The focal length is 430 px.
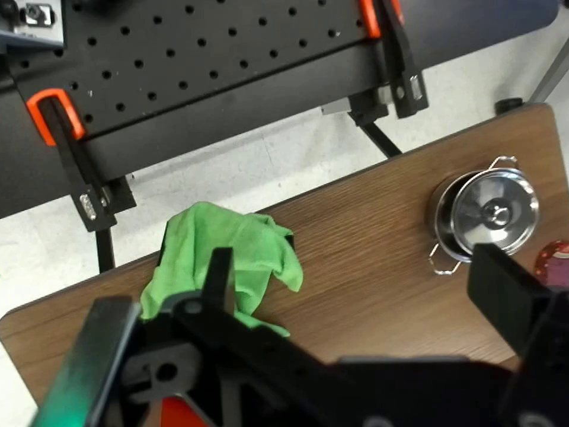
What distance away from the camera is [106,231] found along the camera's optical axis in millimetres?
935

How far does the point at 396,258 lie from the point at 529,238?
0.158 meters

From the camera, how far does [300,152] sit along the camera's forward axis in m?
1.137

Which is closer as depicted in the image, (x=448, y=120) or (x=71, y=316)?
(x=71, y=316)

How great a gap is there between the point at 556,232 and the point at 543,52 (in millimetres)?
925

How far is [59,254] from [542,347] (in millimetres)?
1169

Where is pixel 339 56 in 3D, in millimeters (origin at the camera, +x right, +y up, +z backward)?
(45, 129, -359)

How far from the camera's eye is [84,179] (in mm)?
303

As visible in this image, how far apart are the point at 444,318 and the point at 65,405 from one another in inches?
19.29

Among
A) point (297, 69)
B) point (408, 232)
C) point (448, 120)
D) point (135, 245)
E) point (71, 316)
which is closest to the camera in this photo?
point (297, 69)

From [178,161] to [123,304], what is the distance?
1015 millimetres

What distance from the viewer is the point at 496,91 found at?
3.928 feet

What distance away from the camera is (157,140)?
348mm

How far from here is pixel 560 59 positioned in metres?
1.040

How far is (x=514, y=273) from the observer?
5.11 inches

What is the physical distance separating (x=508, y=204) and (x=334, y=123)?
2.420 feet

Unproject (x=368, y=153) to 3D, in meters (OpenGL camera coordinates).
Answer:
(0.227, 0.161, -1.175)

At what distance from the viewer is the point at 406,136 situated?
3.857 ft

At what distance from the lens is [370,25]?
13.58 inches

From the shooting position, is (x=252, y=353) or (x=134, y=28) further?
(x=134, y=28)

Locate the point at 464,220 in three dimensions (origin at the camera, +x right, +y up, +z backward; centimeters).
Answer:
(18.4, -0.8, -44.6)

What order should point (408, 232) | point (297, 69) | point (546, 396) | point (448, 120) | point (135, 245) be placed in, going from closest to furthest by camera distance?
point (546, 396)
point (297, 69)
point (408, 232)
point (135, 245)
point (448, 120)

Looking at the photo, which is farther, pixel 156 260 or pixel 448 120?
pixel 448 120
